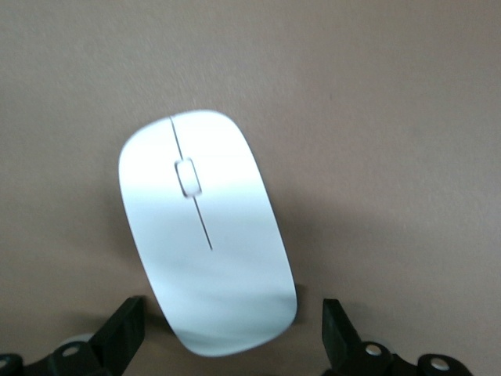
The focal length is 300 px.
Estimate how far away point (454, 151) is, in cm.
15.6
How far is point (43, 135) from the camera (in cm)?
13.5
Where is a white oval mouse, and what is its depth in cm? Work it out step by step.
Pixel: (206, 233)
Endpoints: (167, 118), (245, 350)
Span in pixels = √((245 − 167)² + (350 − 118)²) = 245 px
True span ≈ 11.6 cm
Distance = focal length × true span ÷ span in pixels = 300 × 11.6 ÷ 245 = 14.2 cm
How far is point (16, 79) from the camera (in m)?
0.131
